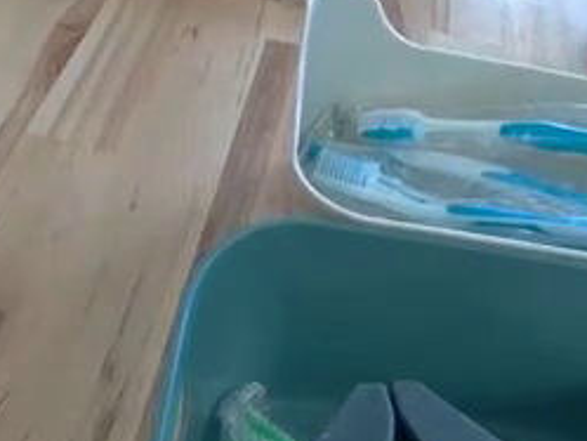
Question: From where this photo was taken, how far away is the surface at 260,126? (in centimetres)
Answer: 36.8 centimetres.

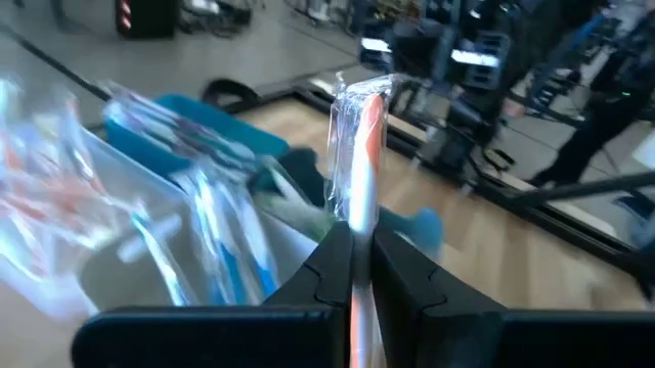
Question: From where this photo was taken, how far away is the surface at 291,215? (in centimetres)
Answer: 32.3 centimetres.

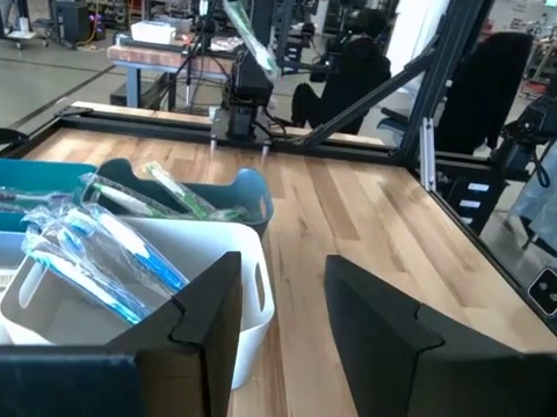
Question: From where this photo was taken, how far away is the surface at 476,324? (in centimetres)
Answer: 43.6 centimetres.

